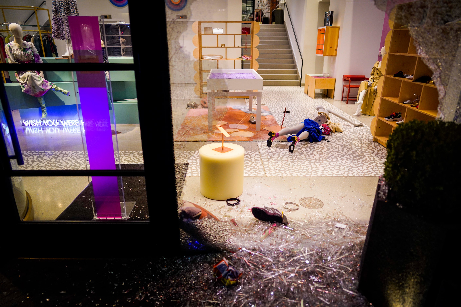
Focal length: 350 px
<question>How far is the fallen mannequin at pixel column 311, row 128 from me, looking through this camera (feet)? Number only.</question>
<answer>15.6</answer>
<question>Do you think the sneaker on floor at pixel column 269, row 215 or the seated mannequin at pixel column 28, row 77 is closer to the camera?</question>
<answer>sneaker on floor</answer>
<question>How far back from the lens is the spot at pixel column 396, row 212 (feet)? Number only.</question>
<answer>6.1</answer>
<question>What's the as-the-crow-flies distance from the fallen mannequin at pixel column 311, row 128 to the sneaker on floor at pixel column 269, row 215 (feet)? Number only.</question>
<answer>7.9</answer>
<question>For the spot at pixel column 191, row 249 and the spot at pixel column 145, row 78, how much farther from the camera is the first (feet)? Number only.</question>
<answer>1.3</answer>
